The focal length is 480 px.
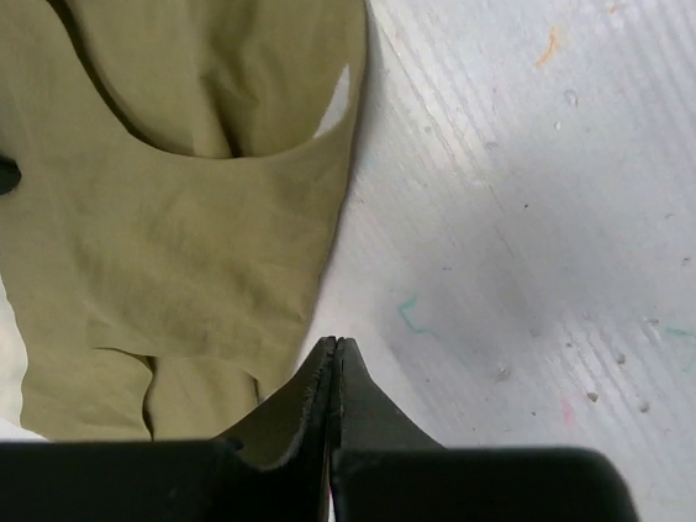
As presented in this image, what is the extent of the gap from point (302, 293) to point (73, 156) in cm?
11.5

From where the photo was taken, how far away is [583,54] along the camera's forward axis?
0.419 feet

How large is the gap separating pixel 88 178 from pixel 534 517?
217 millimetres

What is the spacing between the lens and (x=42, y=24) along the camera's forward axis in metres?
0.19

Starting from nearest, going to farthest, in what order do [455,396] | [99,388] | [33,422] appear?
[455,396]
[99,388]
[33,422]

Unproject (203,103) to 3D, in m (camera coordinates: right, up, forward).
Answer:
(-0.050, 0.055, 0.169)

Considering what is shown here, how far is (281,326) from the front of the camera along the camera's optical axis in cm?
18.8

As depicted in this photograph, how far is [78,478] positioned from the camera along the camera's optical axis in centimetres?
3.3

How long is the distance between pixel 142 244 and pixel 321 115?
3.79 inches

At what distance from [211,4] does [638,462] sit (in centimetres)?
20.6

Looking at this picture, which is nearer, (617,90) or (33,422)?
(617,90)

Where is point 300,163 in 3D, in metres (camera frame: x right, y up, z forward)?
(-0.016, 0.032, 0.159)

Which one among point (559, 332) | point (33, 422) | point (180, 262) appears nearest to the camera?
point (559, 332)

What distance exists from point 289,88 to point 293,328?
0.287 ft

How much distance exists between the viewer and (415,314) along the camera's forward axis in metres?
0.17

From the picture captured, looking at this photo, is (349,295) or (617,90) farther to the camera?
(349,295)

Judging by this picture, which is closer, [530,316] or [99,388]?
[530,316]

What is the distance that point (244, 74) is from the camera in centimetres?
16.2

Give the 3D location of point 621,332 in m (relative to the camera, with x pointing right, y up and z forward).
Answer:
(0.084, -0.022, 0.143)

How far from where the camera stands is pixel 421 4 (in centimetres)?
14.0

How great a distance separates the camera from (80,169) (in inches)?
8.03

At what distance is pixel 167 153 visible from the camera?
182 mm

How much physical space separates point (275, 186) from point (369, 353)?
0.07 meters
